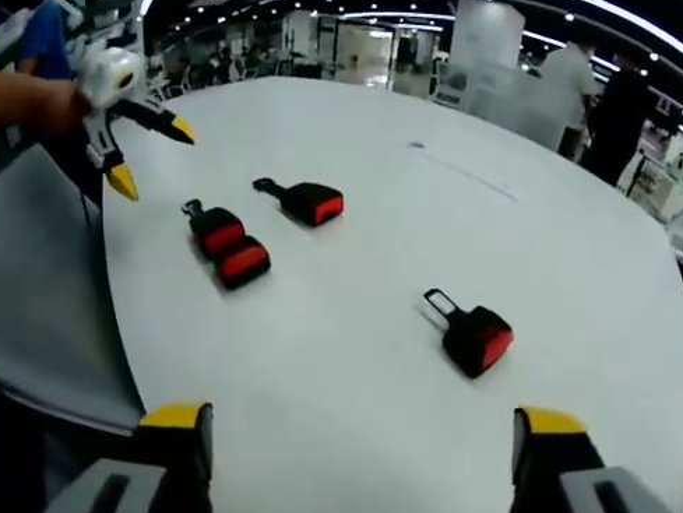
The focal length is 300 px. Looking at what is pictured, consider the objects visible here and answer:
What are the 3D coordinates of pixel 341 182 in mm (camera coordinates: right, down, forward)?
(0, -113, 442)

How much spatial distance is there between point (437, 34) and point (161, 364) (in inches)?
228.09

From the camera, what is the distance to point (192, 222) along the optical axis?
31.3 cm

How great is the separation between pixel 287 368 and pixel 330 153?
1.414 ft

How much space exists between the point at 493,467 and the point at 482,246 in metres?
0.26

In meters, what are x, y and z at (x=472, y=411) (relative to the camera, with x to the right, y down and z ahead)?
(0.098, 0.115, 0.183)

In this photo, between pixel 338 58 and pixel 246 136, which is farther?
pixel 338 58

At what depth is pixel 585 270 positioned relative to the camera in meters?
0.32

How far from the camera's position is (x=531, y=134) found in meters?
1.21

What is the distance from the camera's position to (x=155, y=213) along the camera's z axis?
0.38m

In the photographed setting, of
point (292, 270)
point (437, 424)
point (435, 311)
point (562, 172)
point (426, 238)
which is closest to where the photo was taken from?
point (437, 424)

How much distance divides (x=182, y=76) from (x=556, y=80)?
5.42 m

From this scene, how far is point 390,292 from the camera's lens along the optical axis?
27.4 centimetres

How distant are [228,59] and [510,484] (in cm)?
592.1

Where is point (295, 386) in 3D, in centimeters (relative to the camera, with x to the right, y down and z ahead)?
(-3.4, 9.4, 20.0)

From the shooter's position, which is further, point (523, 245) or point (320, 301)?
point (523, 245)

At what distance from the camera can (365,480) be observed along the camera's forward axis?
0.15 meters

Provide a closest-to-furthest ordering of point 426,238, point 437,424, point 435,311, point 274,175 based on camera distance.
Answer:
1. point 437,424
2. point 435,311
3. point 426,238
4. point 274,175

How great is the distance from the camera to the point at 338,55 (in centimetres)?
491.7

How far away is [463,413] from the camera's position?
18.3 centimetres

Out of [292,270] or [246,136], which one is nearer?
[292,270]

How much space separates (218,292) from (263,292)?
0.04m

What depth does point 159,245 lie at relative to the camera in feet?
1.05
